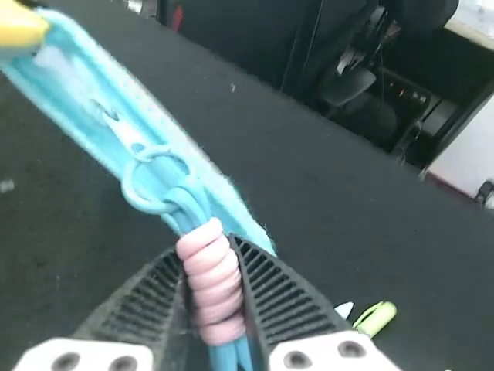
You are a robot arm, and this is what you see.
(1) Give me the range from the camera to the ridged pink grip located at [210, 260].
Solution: 10.9 centimetres
